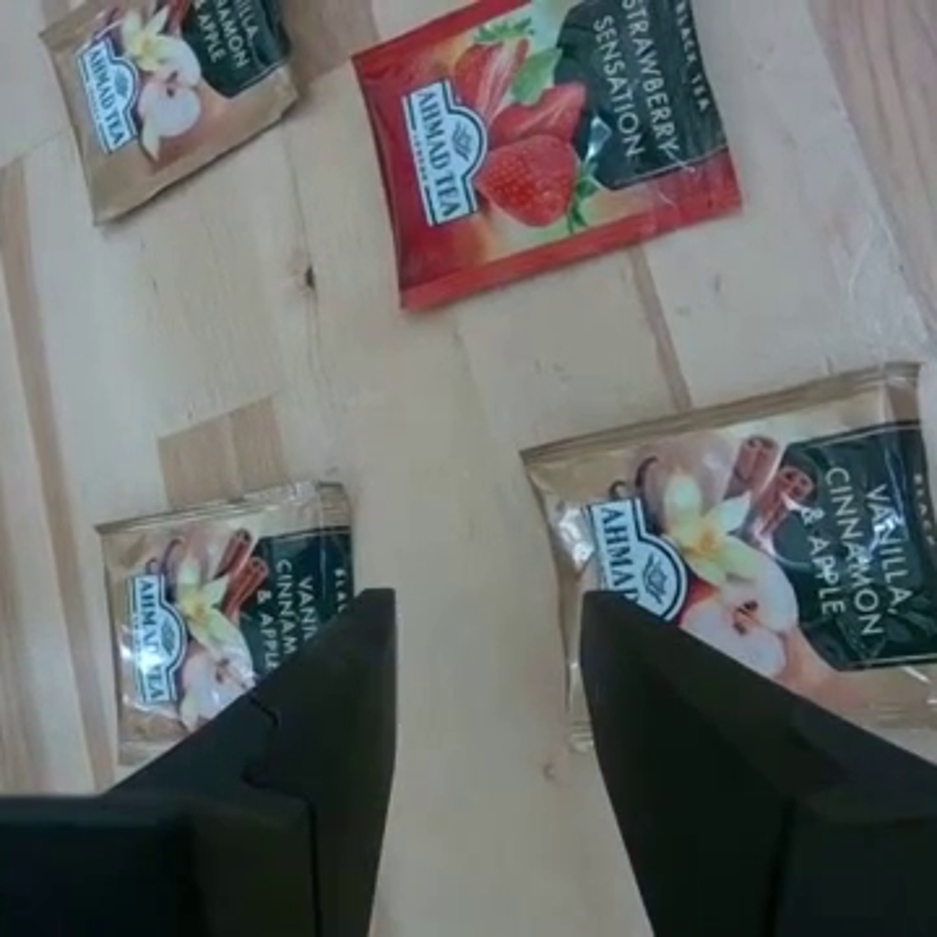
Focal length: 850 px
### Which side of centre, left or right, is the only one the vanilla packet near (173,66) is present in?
Left.

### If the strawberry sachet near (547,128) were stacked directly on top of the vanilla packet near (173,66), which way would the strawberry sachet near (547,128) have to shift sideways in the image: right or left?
Left.

